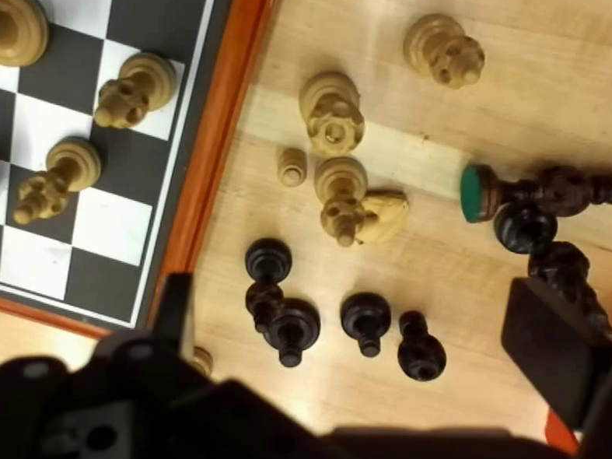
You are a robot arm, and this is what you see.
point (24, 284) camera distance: 32.5 cm
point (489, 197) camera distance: 28.9 cm
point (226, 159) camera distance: 29.6 cm
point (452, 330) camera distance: 36.2 cm
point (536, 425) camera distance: 39.8 cm
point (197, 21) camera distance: 25.7 cm
